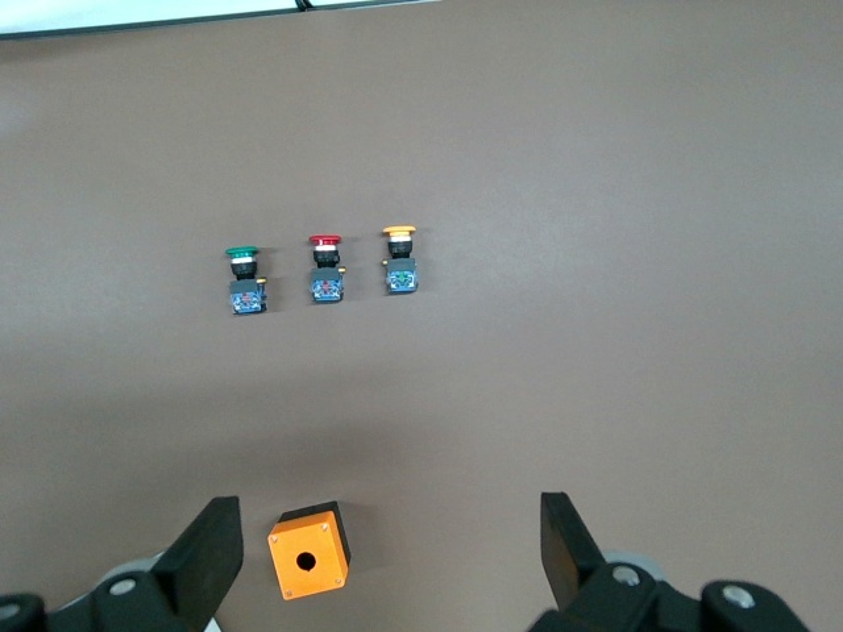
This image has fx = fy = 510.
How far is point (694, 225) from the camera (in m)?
0.624
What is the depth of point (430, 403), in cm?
63.3
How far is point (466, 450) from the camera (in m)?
0.637
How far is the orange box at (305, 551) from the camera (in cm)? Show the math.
True size ≈ 8.3 cm
Edge pixels: (272, 560), (345, 542)
Size in pixels = √((345 − 272)² + (560 − 542)²) = 75 px
Depth = focal length × true size ÷ size in pixels = 510 × 8.3 ÷ 75 = 56.4 cm
